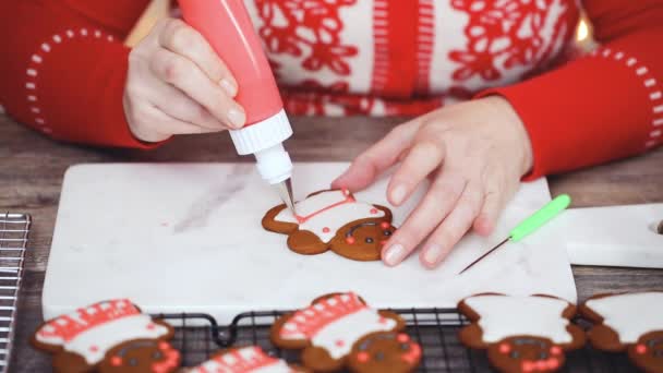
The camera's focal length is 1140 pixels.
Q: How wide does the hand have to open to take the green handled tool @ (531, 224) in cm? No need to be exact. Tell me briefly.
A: About 1cm, judging by the image.
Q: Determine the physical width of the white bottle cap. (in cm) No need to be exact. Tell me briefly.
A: 4cm wide.
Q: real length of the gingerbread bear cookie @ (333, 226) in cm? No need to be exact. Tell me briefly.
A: Best guess, 9cm.
